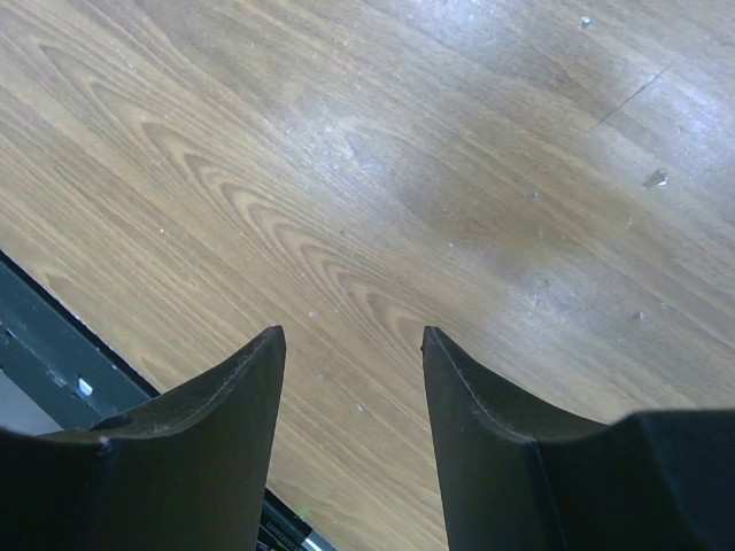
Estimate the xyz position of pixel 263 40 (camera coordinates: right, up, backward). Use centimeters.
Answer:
(-5.4, 11.9, -22.5)

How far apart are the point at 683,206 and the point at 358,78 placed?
15.0 centimetres

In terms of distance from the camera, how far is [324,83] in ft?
0.72

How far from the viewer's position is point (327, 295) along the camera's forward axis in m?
0.26

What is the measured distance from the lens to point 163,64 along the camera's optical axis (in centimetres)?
25.3

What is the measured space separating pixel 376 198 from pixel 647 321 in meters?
0.14

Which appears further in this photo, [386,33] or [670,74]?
[386,33]

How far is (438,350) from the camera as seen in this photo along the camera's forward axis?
11.8 cm

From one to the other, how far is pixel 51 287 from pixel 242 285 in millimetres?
201

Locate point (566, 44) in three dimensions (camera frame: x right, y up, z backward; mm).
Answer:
(77, 92, -176)

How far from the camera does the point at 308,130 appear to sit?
23.1 centimetres

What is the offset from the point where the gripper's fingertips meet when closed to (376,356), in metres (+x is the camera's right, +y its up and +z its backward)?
(0.009, -0.026, -0.111)

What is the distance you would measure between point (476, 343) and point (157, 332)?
0.763 feet

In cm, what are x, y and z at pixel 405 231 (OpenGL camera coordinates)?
(1.8, 2.4, -22.8)

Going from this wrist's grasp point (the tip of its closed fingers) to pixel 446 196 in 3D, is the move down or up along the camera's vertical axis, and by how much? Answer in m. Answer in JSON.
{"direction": "up", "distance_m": 0.058}

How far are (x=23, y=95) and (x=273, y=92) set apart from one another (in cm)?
20.4

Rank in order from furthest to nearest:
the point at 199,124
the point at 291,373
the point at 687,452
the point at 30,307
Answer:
the point at 30,307 > the point at 291,373 > the point at 199,124 > the point at 687,452

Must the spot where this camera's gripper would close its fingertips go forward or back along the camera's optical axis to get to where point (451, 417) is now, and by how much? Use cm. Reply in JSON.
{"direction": "back", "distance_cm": 5.2}

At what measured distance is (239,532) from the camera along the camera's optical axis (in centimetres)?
9.8

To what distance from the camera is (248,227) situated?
26.7cm

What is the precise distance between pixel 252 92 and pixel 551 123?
0.15 meters

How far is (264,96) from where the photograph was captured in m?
0.23

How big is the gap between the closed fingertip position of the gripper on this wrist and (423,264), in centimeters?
9.2

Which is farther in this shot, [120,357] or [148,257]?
[120,357]

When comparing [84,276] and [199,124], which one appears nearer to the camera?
[199,124]

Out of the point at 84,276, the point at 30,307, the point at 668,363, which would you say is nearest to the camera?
the point at 668,363

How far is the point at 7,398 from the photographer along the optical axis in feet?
1.49
